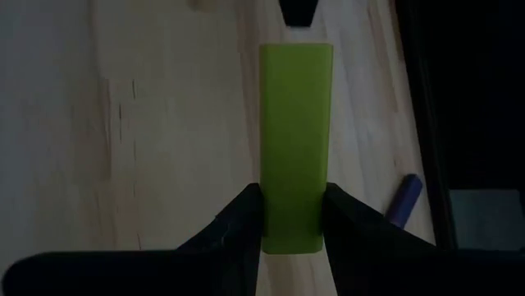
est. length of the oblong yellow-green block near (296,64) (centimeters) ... 7
